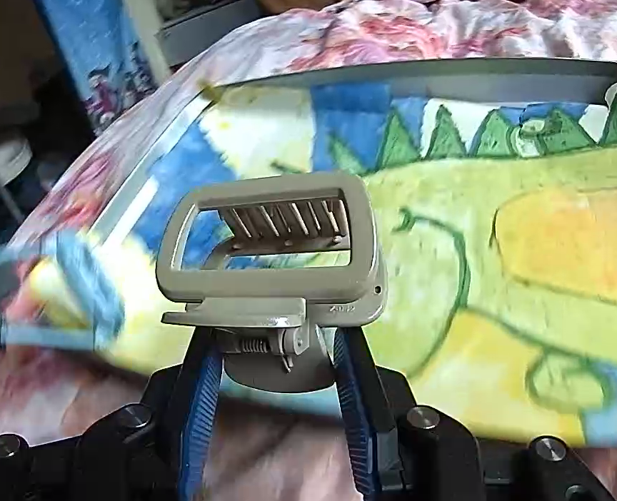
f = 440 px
| which farther the spot at (221, 195) or the dinosaur-print tray at (591, 240) | the dinosaur-print tray at (591, 240) |
| 3D dist the spot at (62, 137) to the dinosaur-print tray at (591, 240) | 49 inches |
| camera depth of the spot at (556, 119) | 10 inches |
